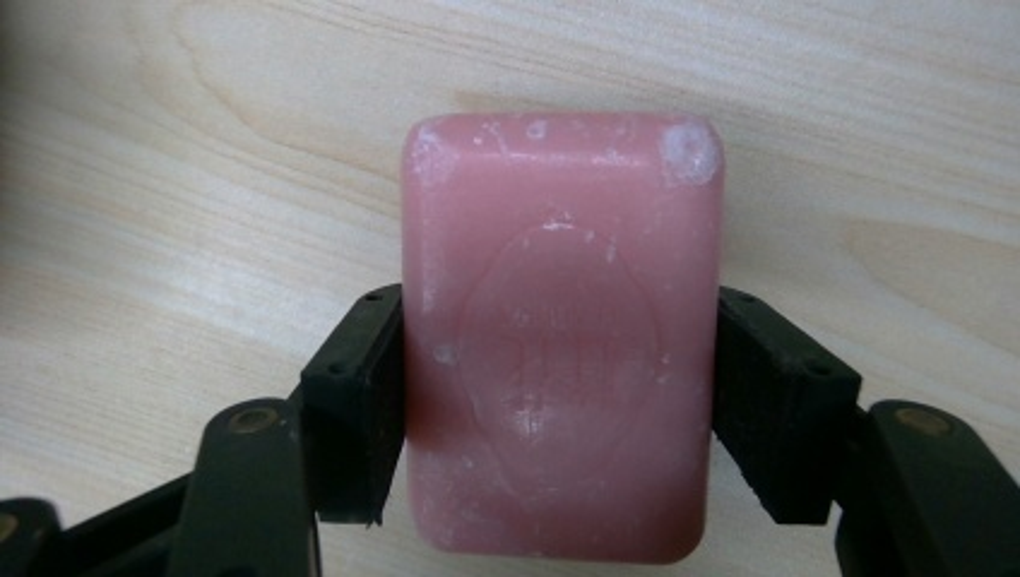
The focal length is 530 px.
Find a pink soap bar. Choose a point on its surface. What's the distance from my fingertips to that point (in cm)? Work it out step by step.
Where the fingertips would meet: at (550, 318), depth ≈ 11.2 cm
Pink soap bar: at (561, 335), depth ≈ 7.4 cm
Forward = object depth - fingertip depth = 7.4 - 11.2 = -3.8 cm
Right of the fingertips ≈ -0.1 cm
Down from the fingertips ≈ 0.0 cm
Total distance = sqrt(forward^2 + right^2 + down^2) = sqrt((-3.8)^2 + (-0.1)^2 + 0.0^2) = 3.8 cm
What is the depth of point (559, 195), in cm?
7.1
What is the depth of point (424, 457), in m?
0.080
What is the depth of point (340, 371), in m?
0.069
